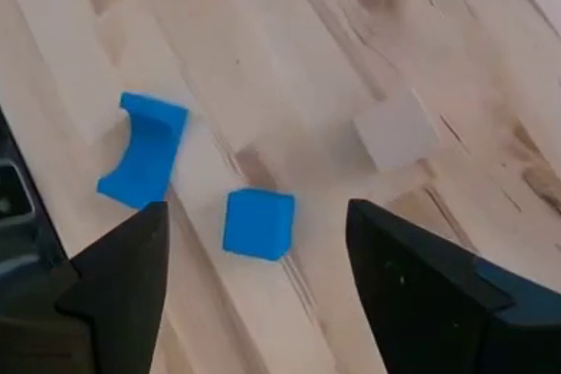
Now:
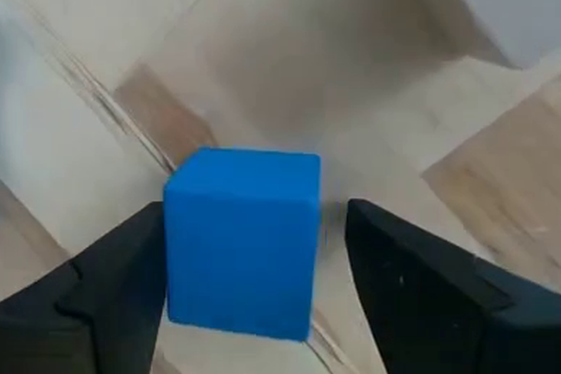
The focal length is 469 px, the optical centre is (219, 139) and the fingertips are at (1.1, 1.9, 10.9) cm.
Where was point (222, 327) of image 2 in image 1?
[243, 253]
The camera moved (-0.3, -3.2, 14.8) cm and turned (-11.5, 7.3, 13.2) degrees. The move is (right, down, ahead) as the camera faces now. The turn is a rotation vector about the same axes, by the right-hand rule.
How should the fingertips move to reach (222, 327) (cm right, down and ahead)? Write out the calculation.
Same point in image 1: (243, 253)
Lens distortion: small
With the camera's turn undone = (243, 253) rotated by (11.5, -7.3, -13.2) degrees = (198, 156)
Disparity in y = 156 - 327 = -171 px
Pixels from centre = 156 - 139 = 17 px
Depth = (focal length * move down - pixels from centre * move ahead) / disparity = (469 * (-3.2) - 17 * 14.8) / (-171) = (-1500.8 - 251.6) / (-171) = -1752.4 / (-171) = 10.2 cm
Right of the camera = (x - centre x) * depth / focal length = (222 - 219) * 10.2 / 469 = 0.1 cm
Down from the camera = (y - centre y) * depth / focal length = (327 - 139) * 10.2 / 469 = 4.1 cm
Offset = (right, down, depth) - fingertips = (0.1, 4.1, 10.2) - (1.1, 1.9, 10.9) = (-1.0, 2.2, -0.7) cm
Between the fingers? no
